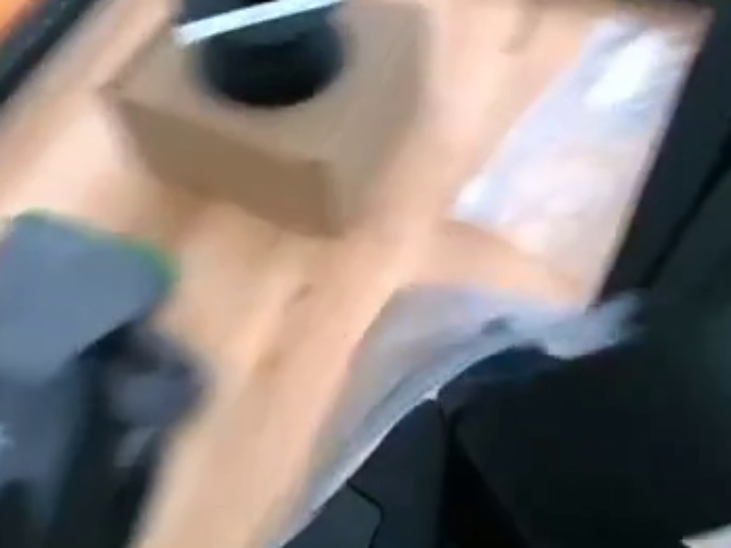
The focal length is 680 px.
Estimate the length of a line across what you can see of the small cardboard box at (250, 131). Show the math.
Physical size ≈ 13.4 cm
Endpoints: (143, 153), (420, 98)
Apparent size = sqrt((420 - 143)^2 + (153 - 98)^2) = 282 px
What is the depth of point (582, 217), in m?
0.308
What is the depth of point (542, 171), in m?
0.323
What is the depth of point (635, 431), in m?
0.070
